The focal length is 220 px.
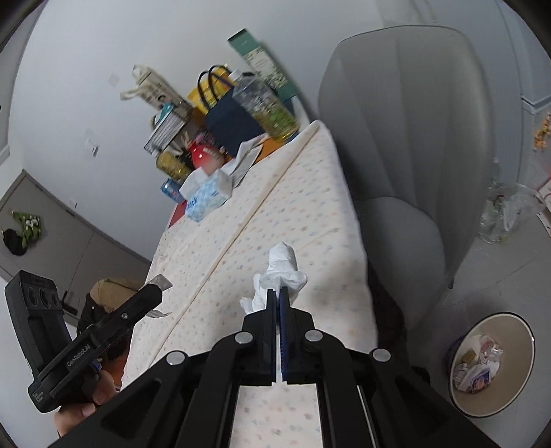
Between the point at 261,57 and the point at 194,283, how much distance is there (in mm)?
803

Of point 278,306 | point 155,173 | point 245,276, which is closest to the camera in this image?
point 278,306

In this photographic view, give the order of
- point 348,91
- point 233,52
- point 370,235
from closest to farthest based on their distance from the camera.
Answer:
1. point 348,91
2. point 370,235
3. point 233,52

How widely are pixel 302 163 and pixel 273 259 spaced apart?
1.116ft

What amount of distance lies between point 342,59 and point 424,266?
0.544m

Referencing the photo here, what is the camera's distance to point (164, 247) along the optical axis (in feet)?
2.325

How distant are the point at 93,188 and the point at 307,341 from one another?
5.840 feet

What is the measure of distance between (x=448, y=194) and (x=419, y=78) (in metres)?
0.233

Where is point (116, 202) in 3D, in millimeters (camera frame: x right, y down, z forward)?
(-1170, -176, 1311)

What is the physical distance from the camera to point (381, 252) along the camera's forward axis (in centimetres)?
53.2

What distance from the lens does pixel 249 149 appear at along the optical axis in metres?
0.654

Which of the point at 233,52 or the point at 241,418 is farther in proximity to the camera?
the point at 233,52

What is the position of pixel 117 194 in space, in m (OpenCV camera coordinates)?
(-1.110, -0.224, 1.252)

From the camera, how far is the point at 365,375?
0.203 feet

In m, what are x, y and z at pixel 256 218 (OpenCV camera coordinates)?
(-0.037, -0.012, 0.435)

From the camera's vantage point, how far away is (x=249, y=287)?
0.338 m

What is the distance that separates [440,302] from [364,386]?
92.1 centimetres

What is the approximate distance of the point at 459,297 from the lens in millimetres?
622

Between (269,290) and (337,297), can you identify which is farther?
(337,297)

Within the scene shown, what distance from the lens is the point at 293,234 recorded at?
34.3cm

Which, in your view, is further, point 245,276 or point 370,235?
point 370,235

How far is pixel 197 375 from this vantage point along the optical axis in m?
0.063

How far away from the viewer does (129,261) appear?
1.725 m
